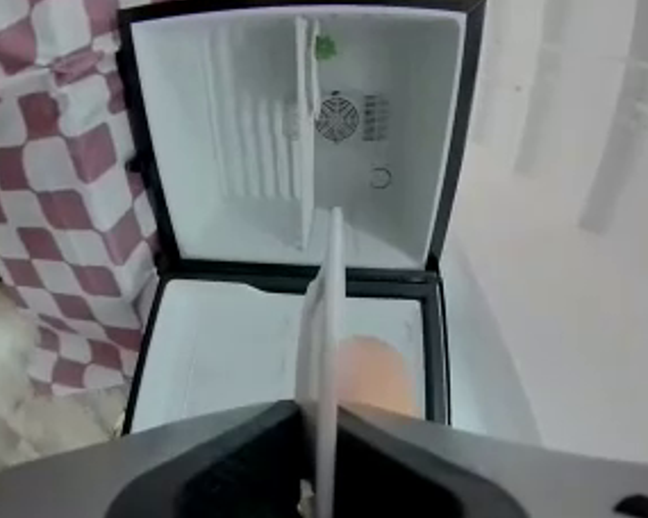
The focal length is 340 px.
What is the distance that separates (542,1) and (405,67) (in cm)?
315.5

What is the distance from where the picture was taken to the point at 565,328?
2.29 metres

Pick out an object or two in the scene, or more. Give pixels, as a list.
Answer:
- plate (321, 344)
- egg (374, 371)

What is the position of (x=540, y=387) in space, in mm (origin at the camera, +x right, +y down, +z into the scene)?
(1434, 864, 2032)

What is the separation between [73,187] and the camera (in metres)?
0.38

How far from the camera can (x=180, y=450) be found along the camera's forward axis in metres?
0.07

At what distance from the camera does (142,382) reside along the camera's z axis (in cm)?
40.9

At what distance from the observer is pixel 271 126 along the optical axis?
0.63m

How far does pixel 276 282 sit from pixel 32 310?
51.9 cm

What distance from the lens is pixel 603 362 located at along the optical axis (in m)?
2.03

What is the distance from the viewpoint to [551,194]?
307.9 cm

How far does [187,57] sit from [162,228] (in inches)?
11.51

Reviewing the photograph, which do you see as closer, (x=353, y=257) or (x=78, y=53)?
(x=78, y=53)

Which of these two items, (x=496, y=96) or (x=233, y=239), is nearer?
(x=233, y=239)

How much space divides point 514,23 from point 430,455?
368.3 cm

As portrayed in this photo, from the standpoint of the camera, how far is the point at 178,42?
1.476 ft

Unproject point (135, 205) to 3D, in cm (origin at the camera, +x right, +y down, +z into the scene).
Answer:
(-29.6, -8.2, 49.2)

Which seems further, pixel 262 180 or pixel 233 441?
pixel 262 180
